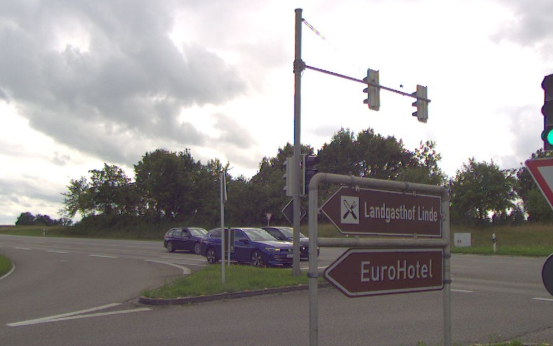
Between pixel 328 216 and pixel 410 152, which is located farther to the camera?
pixel 410 152

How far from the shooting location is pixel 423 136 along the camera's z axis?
71.9 m

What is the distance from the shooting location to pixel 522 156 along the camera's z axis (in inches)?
260

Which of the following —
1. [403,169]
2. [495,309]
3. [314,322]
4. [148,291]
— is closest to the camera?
[314,322]

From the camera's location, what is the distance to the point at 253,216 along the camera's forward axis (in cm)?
5955

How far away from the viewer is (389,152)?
70.8m

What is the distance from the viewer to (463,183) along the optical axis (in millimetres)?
49994

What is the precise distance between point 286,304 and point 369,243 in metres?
6.70

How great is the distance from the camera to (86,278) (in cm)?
1590

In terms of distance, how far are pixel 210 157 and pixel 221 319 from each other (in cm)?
6649

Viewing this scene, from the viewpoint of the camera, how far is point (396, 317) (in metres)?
9.15

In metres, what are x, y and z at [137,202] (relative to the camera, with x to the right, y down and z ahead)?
(-18.76, 3.77, 72.90)

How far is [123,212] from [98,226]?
4.20 m

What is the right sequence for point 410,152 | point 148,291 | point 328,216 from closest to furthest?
point 328,216, point 148,291, point 410,152

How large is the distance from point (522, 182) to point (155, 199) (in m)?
65.1

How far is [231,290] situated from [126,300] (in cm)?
252

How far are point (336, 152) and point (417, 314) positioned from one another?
61.3 m

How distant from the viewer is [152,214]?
236 feet

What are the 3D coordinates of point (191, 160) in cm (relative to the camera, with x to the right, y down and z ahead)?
(-1151, -161, 7357)

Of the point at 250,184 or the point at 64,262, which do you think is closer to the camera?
the point at 64,262

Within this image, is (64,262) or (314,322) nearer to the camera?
(314,322)

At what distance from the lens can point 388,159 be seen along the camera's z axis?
7088cm

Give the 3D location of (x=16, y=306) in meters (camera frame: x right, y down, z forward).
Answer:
(-5.14, 2.52, 10.38)
